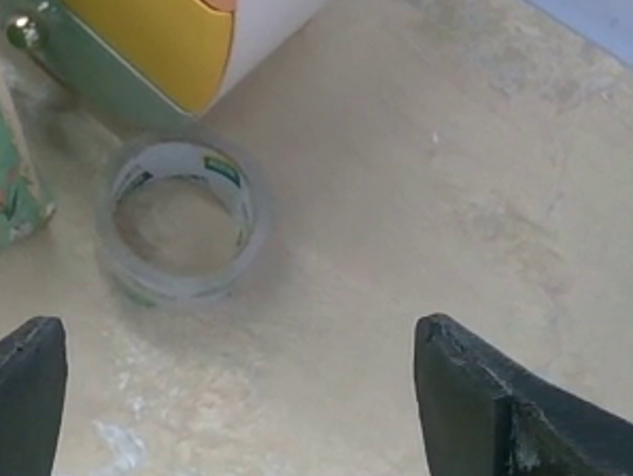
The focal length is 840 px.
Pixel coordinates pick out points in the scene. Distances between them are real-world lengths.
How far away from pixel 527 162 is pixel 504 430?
490 millimetres

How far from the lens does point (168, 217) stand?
0.490 meters

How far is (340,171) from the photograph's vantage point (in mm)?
532

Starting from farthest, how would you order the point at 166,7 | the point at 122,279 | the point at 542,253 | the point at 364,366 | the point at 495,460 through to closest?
the point at 542,253, the point at 364,366, the point at 122,279, the point at 166,7, the point at 495,460

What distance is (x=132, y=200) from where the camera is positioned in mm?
488

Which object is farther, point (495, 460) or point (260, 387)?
point (260, 387)

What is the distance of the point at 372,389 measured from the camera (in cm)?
48.4

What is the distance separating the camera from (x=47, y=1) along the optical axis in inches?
16.58

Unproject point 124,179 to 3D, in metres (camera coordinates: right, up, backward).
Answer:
(-0.107, 0.033, -0.458)

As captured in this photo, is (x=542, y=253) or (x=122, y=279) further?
(x=542, y=253)

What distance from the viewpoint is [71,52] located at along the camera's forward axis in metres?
0.443

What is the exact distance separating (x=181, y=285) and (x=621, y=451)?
14.09 inches

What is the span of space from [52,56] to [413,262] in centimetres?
24.7

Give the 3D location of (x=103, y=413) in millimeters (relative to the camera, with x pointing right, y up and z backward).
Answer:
(-115, -94, -440)

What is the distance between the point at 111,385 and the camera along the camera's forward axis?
44.7cm

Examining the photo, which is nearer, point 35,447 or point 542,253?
point 35,447

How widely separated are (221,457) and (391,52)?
29.5cm

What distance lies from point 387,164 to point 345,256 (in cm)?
7.2

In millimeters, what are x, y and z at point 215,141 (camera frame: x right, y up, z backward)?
(-57, 54, -463)

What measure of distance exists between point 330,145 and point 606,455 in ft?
1.501

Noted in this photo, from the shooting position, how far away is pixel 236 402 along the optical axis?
0.461 meters

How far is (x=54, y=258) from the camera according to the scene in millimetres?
463

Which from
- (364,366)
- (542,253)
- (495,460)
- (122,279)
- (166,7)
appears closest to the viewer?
(495,460)
